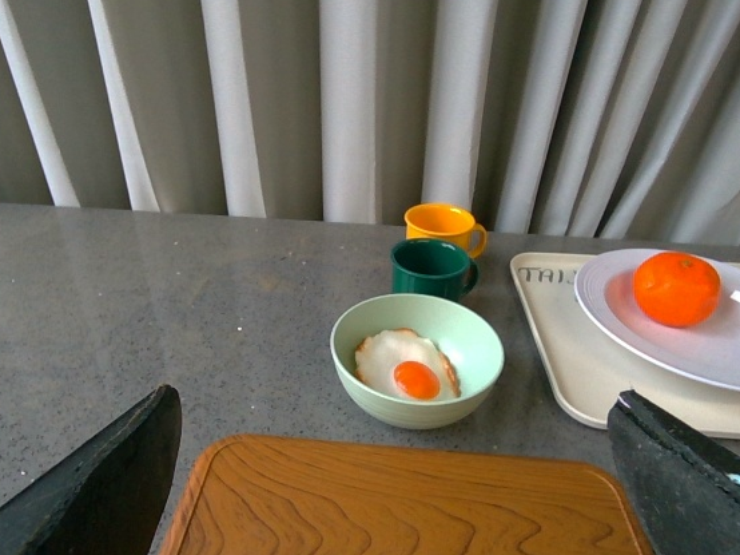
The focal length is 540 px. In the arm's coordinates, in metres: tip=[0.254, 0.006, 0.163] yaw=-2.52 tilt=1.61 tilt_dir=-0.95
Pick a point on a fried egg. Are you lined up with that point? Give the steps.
Fried egg: at (401, 364)
Where the gripper would land if it went straight down: below the image
Gap right in the image ~ 0.046 m
Gap up in the image ~ 0.277 m
Image right, in the arm's axes = (cos(yaw), sin(yaw)) = (cos(-2.52), sin(-2.52)) = (-0.813, -0.582)
Image up, in the arm's axes = (-sin(yaw), cos(yaw)) = (0.582, -0.813)
Move = gap right * image right + gap up * image up = 0.046 * (-0.813, -0.582) + 0.277 * (0.582, -0.813) = (0.124, -0.252) m
Goal = tip + move = (0.254, 0.006) + (0.124, -0.252) = (0.378, -0.246) m
Length of the move = sqrt(0.124**2 + (-0.252)**2) = 0.281 m
Lined up (within 0.02 m)? 0.281 >= 0.02, so no
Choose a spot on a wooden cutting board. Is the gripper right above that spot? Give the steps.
Wooden cutting board: at (299, 522)
Where the gripper would land if it went straight down: below the image
Gap right in the image ~ -0.028 m
Gap up in the image ~ 0.144 m
Image right, in the arm's axes = (cos(yaw), sin(yaw)) = (cos(-2.52), sin(-2.52)) = (-0.813, -0.582)
Image up, in the arm's axes = (-sin(yaw), cos(yaw)) = (0.582, -0.813)
Move = gap right * image right + gap up * image up = -0.028 * (-0.813, -0.582) + 0.144 * (0.582, -0.813) = (0.107, -0.101) m
Goal = tip + move = (0.254, 0.006) + (0.107, -0.101) = (0.361, -0.095) m
Length of the move = sqrt(0.107**2 + (-0.101)**2) = 0.147 m
Lined up (within 0.02 m)? 0.147 >= 0.02, so no
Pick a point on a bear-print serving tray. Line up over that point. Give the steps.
Bear-print serving tray: at (591, 368)
Where the gripper would land if it went straight down: below the image
Gap right in the image ~ 0.220 m
Gap up in the image ~ 0.306 m
Image right, in the arm's axes = (cos(yaw), sin(yaw)) = (cos(-2.52), sin(-2.52)) = (-0.813, -0.582)
Image up, in the arm's axes = (-sin(yaw), cos(yaw)) = (0.582, -0.813)
Move = gap right * image right + gap up * image up = 0.220 * (-0.813, -0.582) + 0.306 * (0.582, -0.813) = (-0.001, -0.377) m
Goal = tip + move = (0.254, 0.006) + (-0.001, -0.377) = (0.253, -0.371) m
Length of the move = sqrt((-0.001)**2 + (-0.377)**2) = 0.377 m
Already lined up (within 0.02 m)? 0.377 >= 0.02, so no
